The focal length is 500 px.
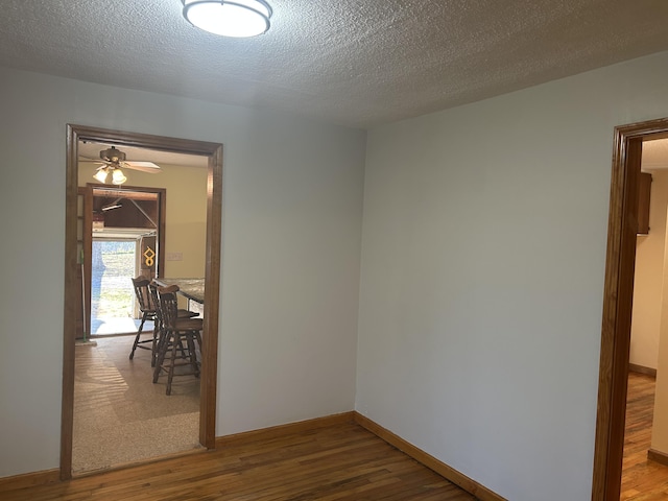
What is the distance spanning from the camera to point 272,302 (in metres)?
3.61

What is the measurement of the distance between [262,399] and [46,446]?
1.36 m

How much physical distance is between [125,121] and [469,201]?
2143 millimetres

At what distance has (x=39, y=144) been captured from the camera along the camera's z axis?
2.80 metres

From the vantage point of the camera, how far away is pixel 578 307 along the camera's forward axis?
2439 millimetres

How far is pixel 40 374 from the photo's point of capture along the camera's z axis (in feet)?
9.42

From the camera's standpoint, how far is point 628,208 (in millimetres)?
2271

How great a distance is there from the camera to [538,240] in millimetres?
2639

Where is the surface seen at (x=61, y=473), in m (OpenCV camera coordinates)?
(-1.59, 1.30, 2.92)

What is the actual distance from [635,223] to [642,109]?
0.51 metres

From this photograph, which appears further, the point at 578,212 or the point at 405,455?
the point at 405,455

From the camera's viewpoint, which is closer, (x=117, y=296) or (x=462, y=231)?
(x=462, y=231)

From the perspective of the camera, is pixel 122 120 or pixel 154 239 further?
pixel 154 239

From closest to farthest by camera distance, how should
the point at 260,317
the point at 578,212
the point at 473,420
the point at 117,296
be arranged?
the point at 578,212, the point at 473,420, the point at 260,317, the point at 117,296

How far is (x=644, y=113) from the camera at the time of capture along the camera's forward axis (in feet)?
7.20

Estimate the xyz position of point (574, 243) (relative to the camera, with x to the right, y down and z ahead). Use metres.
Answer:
(1.19, -0.03, 2.47)

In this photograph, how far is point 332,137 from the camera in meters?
3.79

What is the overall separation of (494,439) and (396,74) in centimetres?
209

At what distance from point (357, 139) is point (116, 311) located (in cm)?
549

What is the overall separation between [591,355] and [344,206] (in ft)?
6.77

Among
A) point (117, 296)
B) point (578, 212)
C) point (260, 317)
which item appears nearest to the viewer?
point (578, 212)

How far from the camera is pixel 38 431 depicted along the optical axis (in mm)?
2867

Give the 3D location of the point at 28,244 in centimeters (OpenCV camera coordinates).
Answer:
(-171, -3, 280)
